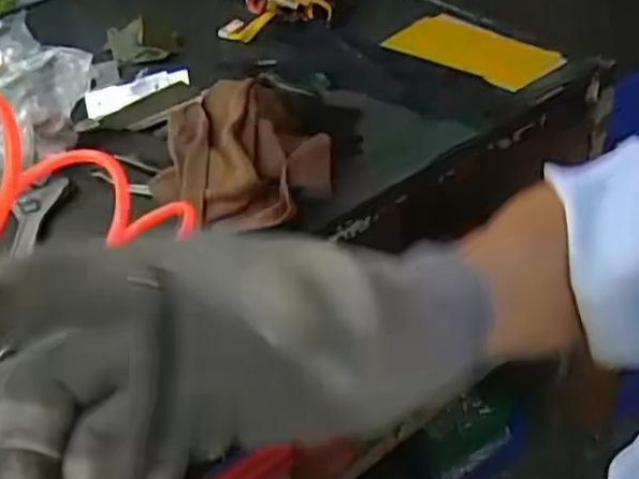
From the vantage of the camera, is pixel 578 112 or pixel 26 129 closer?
pixel 26 129

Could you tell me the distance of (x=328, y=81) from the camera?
91.2 centimetres

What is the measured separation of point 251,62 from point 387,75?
18.5cm

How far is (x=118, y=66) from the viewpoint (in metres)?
1.037

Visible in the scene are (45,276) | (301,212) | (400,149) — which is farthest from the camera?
(400,149)

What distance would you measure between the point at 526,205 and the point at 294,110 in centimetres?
52.9

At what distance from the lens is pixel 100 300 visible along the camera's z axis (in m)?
0.204

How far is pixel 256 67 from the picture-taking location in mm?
955

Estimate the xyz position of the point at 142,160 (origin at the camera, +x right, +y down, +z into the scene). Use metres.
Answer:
(-0.195, -0.088, 0.820)

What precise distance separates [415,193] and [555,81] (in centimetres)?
26.9

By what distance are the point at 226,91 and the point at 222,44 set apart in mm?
282

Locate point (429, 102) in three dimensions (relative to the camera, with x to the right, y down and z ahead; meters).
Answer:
(0.133, -0.166, 0.872)

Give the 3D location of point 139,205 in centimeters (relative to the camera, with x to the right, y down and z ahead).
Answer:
(-19.4, -3.8, 80.3)

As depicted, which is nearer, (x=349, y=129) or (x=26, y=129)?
(x=26, y=129)

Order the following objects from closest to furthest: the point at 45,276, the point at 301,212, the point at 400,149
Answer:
the point at 45,276 < the point at 301,212 < the point at 400,149

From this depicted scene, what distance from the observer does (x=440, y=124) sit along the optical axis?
847 millimetres

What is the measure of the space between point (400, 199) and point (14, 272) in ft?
1.942

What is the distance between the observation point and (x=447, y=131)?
832 mm

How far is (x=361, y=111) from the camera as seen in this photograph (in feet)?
2.913

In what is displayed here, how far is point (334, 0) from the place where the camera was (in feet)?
3.583

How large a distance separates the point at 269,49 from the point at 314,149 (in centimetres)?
30.8

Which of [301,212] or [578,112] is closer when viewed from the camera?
[301,212]

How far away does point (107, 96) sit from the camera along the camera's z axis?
35.99 inches
